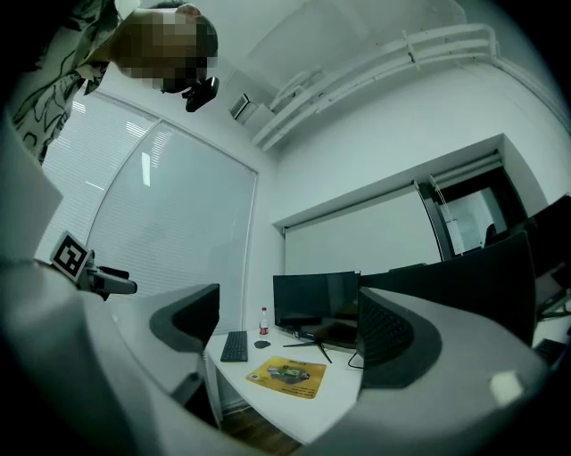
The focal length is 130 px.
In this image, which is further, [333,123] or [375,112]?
[333,123]

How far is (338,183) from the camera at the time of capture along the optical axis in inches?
39.56

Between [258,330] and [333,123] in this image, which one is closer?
[258,330]

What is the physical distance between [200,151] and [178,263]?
3.216 feet

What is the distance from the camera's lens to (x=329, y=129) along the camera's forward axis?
1.281m

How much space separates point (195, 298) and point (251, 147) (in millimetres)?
1801

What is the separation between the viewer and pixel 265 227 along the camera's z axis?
1.362 meters

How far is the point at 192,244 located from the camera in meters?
0.854

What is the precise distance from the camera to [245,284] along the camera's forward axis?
1.048 meters

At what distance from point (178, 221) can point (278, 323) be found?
1007 mm

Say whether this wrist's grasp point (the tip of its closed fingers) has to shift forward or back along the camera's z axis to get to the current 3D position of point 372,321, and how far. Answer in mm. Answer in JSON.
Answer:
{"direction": "back", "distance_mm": 30}

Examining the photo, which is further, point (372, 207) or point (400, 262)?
point (372, 207)

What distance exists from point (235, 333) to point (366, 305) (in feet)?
3.531

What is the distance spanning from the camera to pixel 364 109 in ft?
3.291

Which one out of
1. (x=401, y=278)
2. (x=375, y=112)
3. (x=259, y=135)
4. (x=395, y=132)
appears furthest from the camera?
(x=259, y=135)

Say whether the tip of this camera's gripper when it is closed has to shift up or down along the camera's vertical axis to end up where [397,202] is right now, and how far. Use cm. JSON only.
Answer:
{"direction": "up", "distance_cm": 20.6}

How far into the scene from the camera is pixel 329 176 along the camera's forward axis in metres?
1.088

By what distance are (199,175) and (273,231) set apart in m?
0.885

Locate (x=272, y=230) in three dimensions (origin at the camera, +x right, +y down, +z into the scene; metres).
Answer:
(-0.138, 0.061, 1.422)

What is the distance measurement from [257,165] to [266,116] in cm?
65.4

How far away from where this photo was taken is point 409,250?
65.4 cm

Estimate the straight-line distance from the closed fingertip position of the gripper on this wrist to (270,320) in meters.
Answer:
1.275

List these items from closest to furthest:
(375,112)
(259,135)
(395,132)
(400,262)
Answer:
(400,262) < (395,132) < (375,112) < (259,135)

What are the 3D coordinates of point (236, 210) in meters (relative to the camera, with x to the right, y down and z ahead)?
(-0.451, -0.128, 1.203)

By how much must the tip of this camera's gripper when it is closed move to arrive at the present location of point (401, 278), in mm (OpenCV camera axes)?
(316, 90, 172)

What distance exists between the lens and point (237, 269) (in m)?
1.059

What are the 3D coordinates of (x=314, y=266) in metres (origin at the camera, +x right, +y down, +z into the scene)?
(0.246, 0.361, 1.105)
